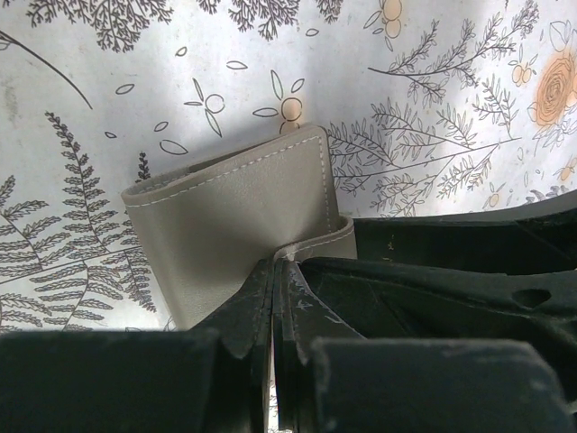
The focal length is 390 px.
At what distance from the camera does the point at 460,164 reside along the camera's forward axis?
0.22 metres

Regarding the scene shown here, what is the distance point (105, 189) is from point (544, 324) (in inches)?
5.17

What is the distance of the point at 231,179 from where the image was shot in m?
0.13

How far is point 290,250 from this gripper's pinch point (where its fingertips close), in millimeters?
9

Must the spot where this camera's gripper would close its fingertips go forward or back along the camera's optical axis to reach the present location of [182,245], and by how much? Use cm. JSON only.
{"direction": "back", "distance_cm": 2.2}

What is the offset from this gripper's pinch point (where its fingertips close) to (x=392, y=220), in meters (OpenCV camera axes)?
(0.049, -0.019, 0.017)

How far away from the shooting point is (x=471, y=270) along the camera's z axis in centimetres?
15.6

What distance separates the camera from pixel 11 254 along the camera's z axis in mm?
116

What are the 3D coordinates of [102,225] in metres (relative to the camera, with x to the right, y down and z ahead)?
(-0.062, 0.003, 0.127)

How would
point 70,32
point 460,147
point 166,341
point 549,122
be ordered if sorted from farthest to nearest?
point 549,122, point 460,147, point 70,32, point 166,341

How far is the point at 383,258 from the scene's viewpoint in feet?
0.56

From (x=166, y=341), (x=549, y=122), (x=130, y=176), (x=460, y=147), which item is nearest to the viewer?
(x=166, y=341)

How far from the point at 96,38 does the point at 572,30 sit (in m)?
0.27

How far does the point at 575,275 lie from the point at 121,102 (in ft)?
0.45

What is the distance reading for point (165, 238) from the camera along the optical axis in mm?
123

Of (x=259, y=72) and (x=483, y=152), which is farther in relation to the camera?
(x=483, y=152)

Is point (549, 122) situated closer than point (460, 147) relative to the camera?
No

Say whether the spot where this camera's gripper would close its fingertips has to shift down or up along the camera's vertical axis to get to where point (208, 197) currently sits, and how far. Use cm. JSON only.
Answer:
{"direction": "up", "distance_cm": 2.7}

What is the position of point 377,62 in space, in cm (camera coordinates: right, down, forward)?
(3.8, -6.5, 16.5)

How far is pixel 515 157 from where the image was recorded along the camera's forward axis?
0.25 metres

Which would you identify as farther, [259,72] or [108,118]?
[259,72]

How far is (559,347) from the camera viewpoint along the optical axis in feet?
0.32

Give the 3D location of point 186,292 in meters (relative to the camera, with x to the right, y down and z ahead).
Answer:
(-0.036, 0.026, 0.134)

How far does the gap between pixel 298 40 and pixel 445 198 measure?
0.13 meters

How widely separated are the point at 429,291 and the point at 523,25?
0.17 meters

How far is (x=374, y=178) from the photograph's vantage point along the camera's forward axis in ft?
0.61

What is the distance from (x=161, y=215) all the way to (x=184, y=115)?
0.116 ft
